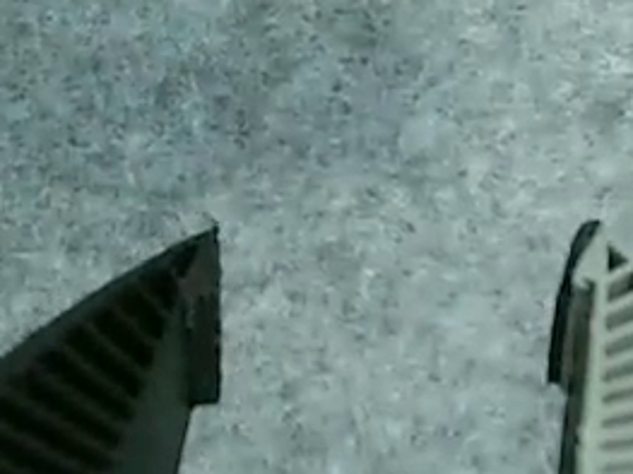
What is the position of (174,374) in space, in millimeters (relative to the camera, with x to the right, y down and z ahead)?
(-15, 14, 116)

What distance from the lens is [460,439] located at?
0.518ft

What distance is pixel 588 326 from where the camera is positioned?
4.40 inches

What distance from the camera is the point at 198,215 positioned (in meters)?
0.159

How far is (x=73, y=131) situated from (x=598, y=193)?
0.251ft

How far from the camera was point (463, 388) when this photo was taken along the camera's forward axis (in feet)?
0.517

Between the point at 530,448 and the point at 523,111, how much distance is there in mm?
47

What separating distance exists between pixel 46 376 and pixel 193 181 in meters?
0.060

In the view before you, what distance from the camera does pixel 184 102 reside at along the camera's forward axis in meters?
0.159

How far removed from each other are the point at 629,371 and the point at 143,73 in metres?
0.085

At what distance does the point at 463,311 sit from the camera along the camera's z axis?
157mm

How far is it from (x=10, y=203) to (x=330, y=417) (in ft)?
0.185

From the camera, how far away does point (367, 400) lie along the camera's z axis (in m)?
0.158

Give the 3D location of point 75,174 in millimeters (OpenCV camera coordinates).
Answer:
(-36, -9, 160)

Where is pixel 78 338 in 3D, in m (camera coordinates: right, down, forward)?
(-0.024, 0.010, 0.109)

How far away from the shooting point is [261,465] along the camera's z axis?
0.160 meters

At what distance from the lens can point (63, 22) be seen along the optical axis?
160mm

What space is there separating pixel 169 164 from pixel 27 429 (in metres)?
0.068
